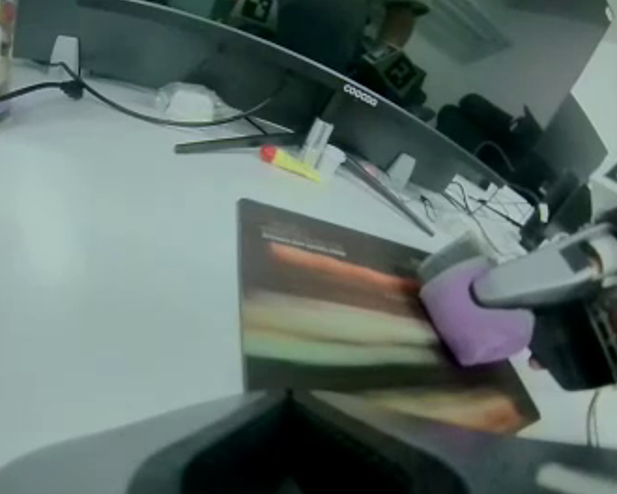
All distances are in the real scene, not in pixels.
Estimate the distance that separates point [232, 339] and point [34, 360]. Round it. 3 inches
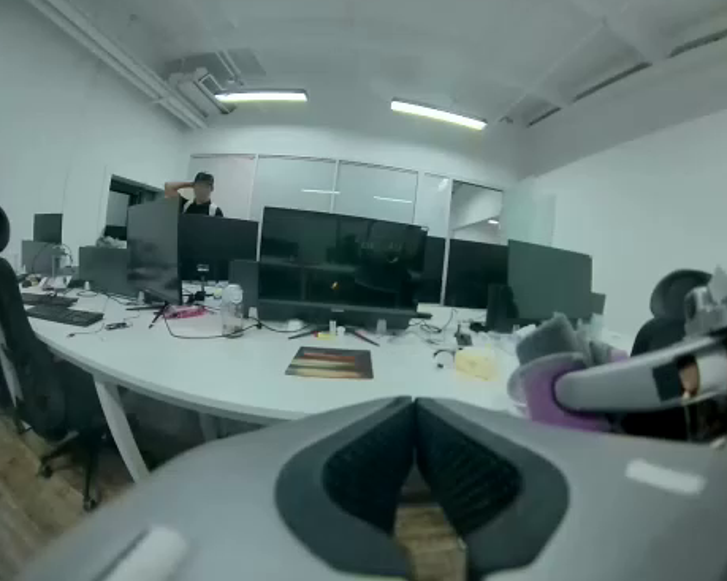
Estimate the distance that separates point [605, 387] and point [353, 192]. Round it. 139 inches
